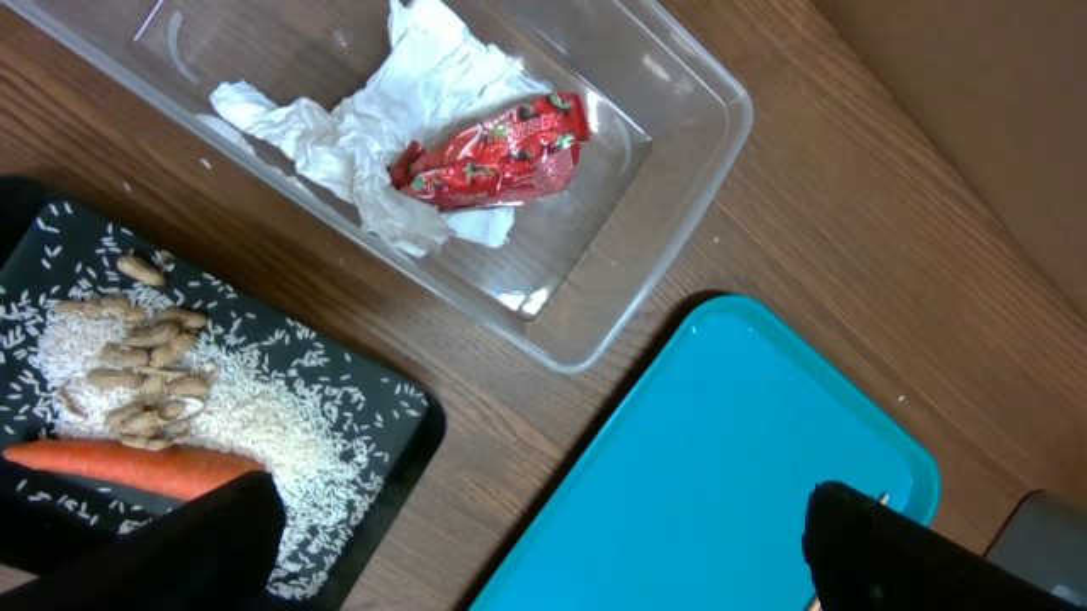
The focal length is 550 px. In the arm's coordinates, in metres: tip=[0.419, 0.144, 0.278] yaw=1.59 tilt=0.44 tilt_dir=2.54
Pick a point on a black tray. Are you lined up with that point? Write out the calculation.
Black tray: pixel (410, 433)
Where the gripper would land: (432, 315)
Offset right in the picture ≈ -0.017 m
Offset up in the picture ≈ -0.080 m
Picture right, in the arm's axes = (cos(yaw), sin(yaw)) = (cos(1.59), sin(1.59)) = (-0.019, 1.000)
Picture up, in the arm's axes = (-sin(yaw), cos(yaw)) = (-1.000, -0.019)
Move = offset right × picture right + offset up × picture up = -0.017 × (-0.019, 1.000) + (-0.080) × (-1.000, -0.019) = (0.080, -0.015) m
Goal = tip + move = (0.419, 0.144) + (0.080, -0.015) = (0.499, 0.129) m
Length of the move = √(0.080² + (-0.015)²) = 0.081 m
Lined up (within 0.02 m)? 0.081 ≥ 0.02, so no
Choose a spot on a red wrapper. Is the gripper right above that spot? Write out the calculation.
Red wrapper: pixel (503, 163)
Where the gripper would land: (432, 315)
Offset right in the picture ≈ 0.036 m
Offset up in the picture ≈ 0.091 m
Picture right, in the arm's axes = (cos(yaw), sin(yaw)) = (cos(1.59), sin(1.59)) = (-0.019, 1.000)
Picture up, in the arm's axes = (-sin(yaw), cos(yaw)) = (-1.000, -0.019)
Move = offset right × picture right + offset up × picture up = 0.036 × (-0.019, 1.000) + 0.091 × (-1.000, -0.019) = (-0.092, 0.034) m
Goal = tip + move = (0.419, 0.144) + (-0.092, 0.034) = (0.327, 0.178) m
Length of the move = √((-0.092)² + 0.034²) = 0.098 m
Lined up (within 0.02 m)? 0.098 ≥ 0.02, so no
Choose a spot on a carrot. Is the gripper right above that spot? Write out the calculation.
Carrot: pixel (175, 472)
Where the gripper would land: (432, 315)
Offset right in the picture ≈ -0.151 m
Offset up in the picture ≈ -0.088 m
Picture right, in the arm's axes = (cos(yaw), sin(yaw)) = (cos(1.59), sin(1.59)) = (-0.019, 1.000)
Picture up, in the arm's axes = (-sin(yaw), cos(yaw)) = (-1.000, -0.019)
Move = offset right × picture right + offset up × picture up = -0.151 × (-0.019, 1.000) + (-0.088) × (-1.000, -0.019) = (0.091, -0.149) m
Goal = tip + move = (0.419, 0.144) + (0.091, -0.149) = (0.510, -0.005) m
Length of the move = √(0.091² + (-0.149)²) = 0.175 m
Lined up (within 0.02 m)? 0.175 ≥ 0.02, so no
